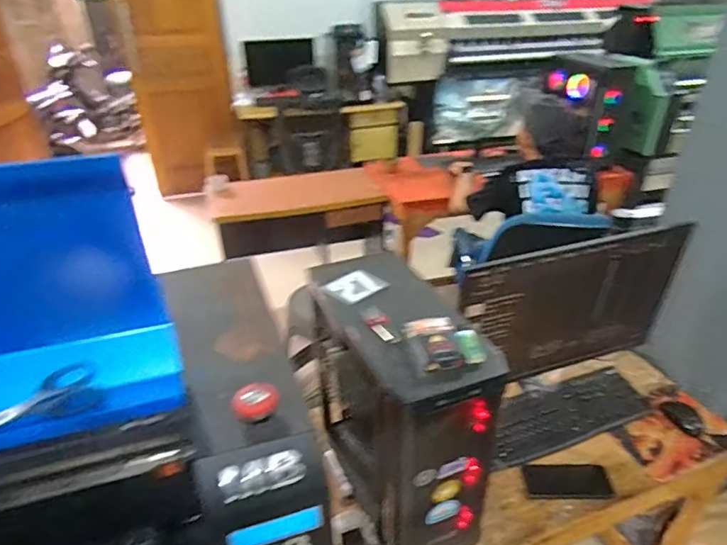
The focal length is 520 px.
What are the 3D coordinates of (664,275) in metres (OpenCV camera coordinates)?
(0.656, 0.010, 1.129)

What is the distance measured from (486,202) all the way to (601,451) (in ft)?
4.473

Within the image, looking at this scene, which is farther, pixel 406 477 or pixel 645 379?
pixel 645 379

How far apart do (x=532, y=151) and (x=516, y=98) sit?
654 millimetres

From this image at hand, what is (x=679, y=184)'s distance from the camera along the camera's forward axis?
1.245 metres

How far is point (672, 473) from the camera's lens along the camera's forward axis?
3.410 ft

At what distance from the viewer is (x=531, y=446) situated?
3.541ft

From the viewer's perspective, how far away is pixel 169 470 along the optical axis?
0.755m

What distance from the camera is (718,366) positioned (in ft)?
3.969

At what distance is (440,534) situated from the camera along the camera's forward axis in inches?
33.28

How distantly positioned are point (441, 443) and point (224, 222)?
1962 mm

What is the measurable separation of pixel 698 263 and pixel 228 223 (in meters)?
1.883

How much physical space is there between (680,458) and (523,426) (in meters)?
0.336

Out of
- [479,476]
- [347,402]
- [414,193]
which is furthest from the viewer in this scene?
[414,193]

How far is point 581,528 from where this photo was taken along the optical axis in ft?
3.169

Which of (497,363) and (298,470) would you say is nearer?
(298,470)

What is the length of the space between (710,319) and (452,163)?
162.6 cm

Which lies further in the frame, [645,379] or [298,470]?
[645,379]

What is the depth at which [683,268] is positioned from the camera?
1258 mm

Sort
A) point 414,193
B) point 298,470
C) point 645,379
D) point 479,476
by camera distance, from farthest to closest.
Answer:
point 414,193 → point 645,379 → point 479,476 → point 298,470

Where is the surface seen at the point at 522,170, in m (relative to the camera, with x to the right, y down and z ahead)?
(0.612, -0.382, 2.047)

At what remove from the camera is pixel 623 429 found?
1135mm

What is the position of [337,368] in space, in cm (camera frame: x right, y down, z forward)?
(-4.7, 17.8, 94.7)
